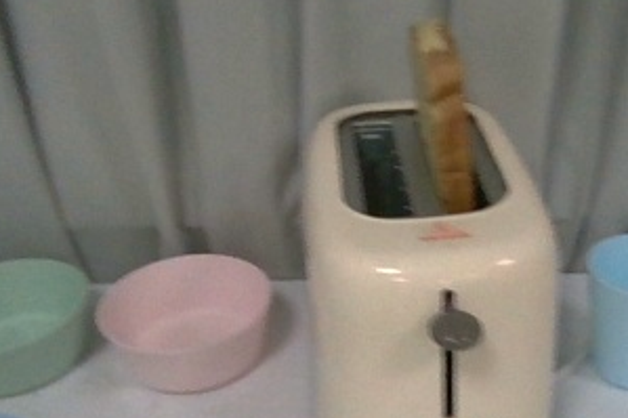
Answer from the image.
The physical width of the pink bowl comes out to 115 mm.
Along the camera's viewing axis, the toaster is 399 mm out.
